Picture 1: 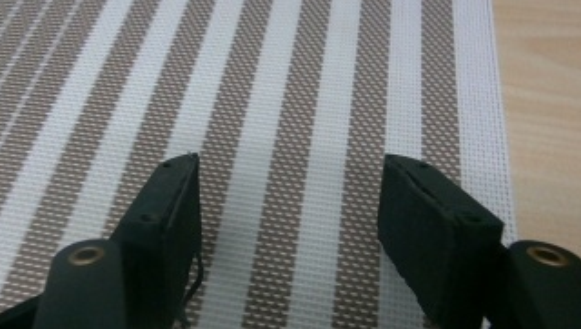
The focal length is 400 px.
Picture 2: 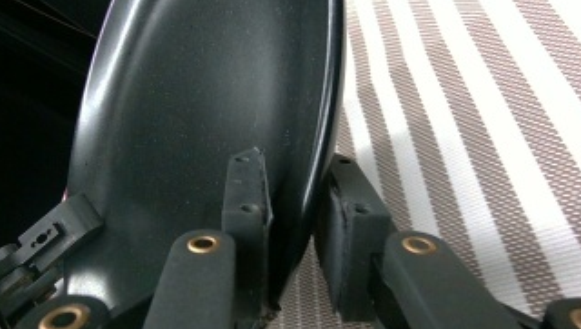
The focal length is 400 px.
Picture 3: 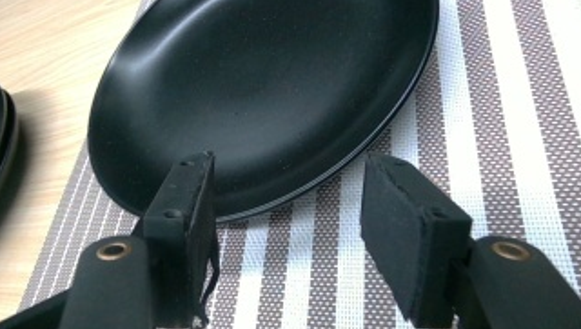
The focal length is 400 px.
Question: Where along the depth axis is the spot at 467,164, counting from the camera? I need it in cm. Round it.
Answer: 17

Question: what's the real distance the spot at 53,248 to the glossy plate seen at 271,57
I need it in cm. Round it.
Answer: 18

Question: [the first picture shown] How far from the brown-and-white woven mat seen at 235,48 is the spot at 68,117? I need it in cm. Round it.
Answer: 6

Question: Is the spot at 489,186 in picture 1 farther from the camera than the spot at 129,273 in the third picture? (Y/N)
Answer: Y

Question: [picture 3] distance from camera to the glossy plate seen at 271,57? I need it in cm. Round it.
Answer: 23

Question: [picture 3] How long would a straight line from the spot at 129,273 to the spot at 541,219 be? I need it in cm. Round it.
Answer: 14

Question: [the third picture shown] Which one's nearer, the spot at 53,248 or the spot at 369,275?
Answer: spot at 369,275

